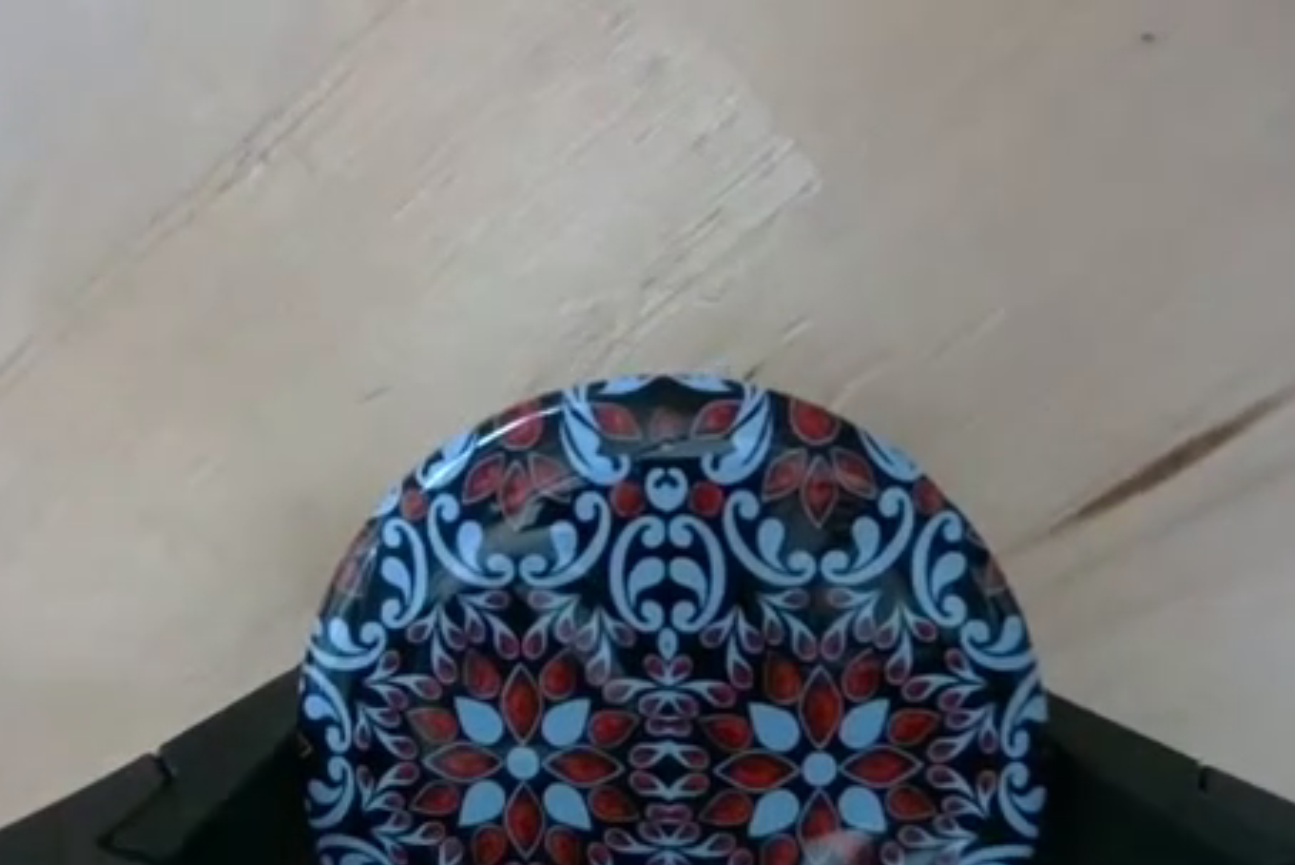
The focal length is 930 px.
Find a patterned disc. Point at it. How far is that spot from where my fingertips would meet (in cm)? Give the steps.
Where the fingertips would meet: at (642, 684), depth ≈ 11.0 cm
Patterned disc: at (671, 686), depth ≈ 7.7 cm
Ahead = object depth − fingertip depth = 7.7 − 11.0 = -3.3 cm
Right of the fingertips ≈ -0.1 cm
Down from the fingertips ≈ -0.6 cm
Straight-line distance = √(ahead² + right² + down²) = √((-3.3)² + (-0.1)² + (-0.6)²) = 3.4 cm
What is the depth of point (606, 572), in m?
0.076
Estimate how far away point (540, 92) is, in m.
0.105
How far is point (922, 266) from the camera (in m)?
0.103
